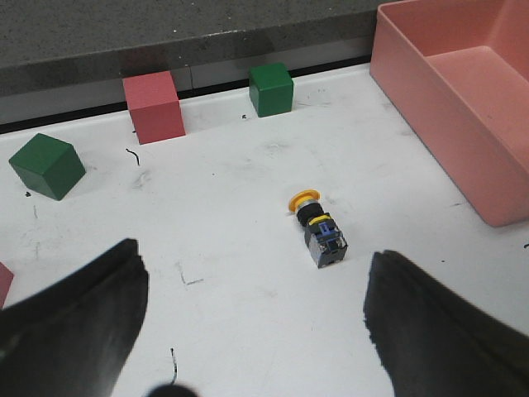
If I tell you to grab whichever is farther left in the image, which do you take, the pink cube at [153, 102] or the green cube at [48, 165]? Answer in JSON. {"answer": "the green cube"}
Which way, left or right in the image, would the green cube at [48, 165] be shoved if the pink cube at [153, 102] were pushed straight into it? Answer in JSON. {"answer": "left"}
